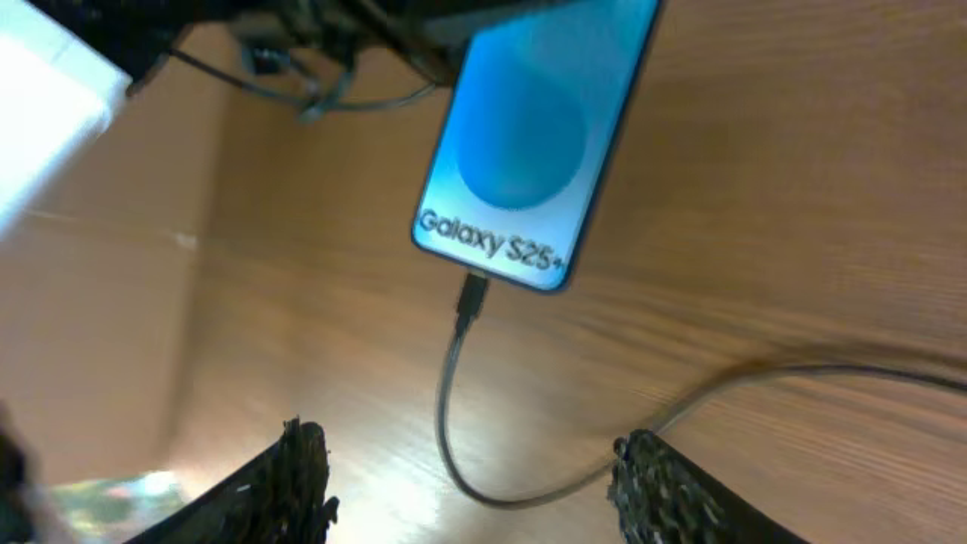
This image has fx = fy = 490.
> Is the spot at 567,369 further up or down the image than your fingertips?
In the image, the spot at 567,369 appears further up.
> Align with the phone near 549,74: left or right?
The answer is right.
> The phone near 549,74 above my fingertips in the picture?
Yes.
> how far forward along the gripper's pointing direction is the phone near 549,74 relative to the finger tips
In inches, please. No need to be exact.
Looks like 5in.
